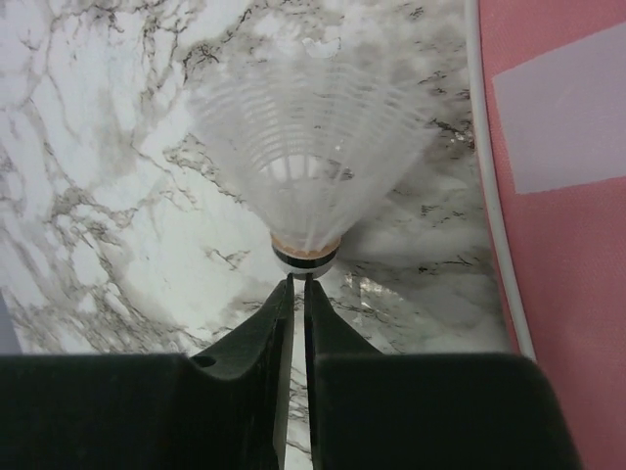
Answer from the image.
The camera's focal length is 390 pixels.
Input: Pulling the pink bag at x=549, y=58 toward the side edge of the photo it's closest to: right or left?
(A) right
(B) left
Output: (A) right
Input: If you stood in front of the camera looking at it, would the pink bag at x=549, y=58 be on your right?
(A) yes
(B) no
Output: (B) no
